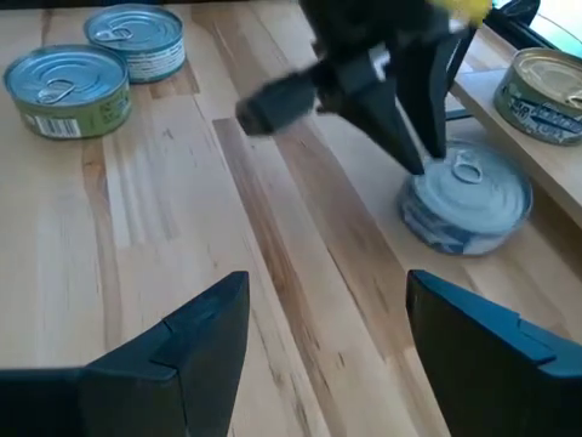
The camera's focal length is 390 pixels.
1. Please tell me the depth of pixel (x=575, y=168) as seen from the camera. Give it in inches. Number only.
11.1
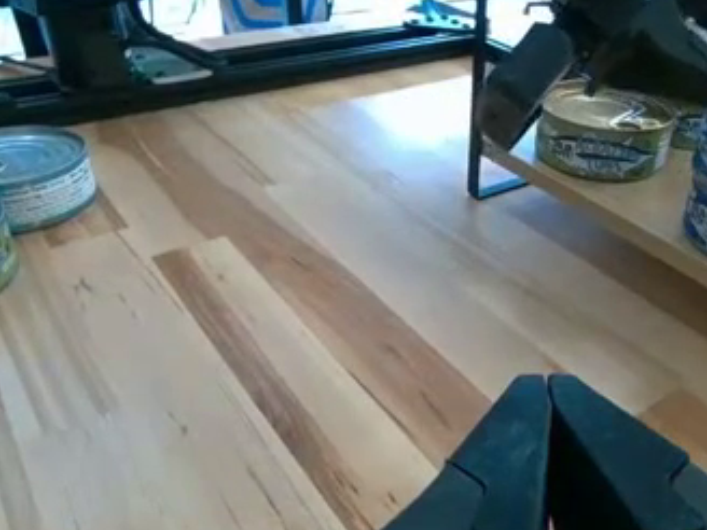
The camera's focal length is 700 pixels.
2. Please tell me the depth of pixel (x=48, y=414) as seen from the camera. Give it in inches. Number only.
12.8
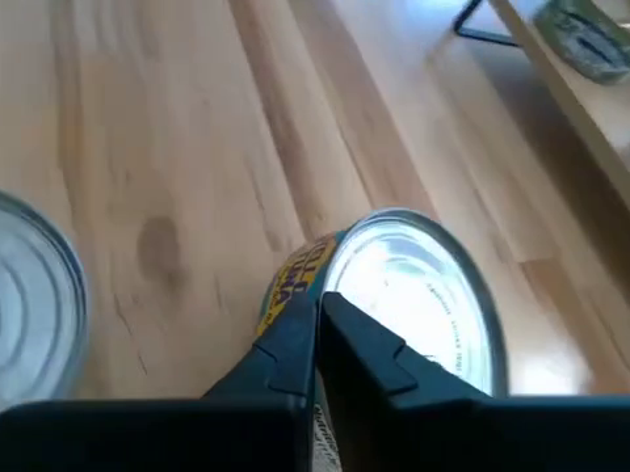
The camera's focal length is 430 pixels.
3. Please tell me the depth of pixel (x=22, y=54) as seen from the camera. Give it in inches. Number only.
7.0
